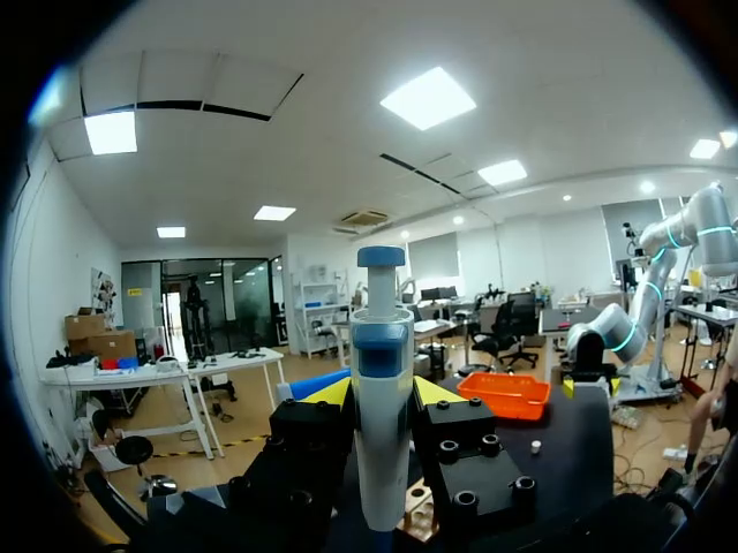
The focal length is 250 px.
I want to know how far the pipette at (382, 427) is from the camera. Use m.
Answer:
roughly 0.080 m
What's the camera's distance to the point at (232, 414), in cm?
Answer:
roughly 203.6 cm
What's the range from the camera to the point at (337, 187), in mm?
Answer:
roughly 3086 mm
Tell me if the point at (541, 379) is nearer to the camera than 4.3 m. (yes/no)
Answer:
yes
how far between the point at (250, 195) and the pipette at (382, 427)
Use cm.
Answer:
roughly 351.1 cm
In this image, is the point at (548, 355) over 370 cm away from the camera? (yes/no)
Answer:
no
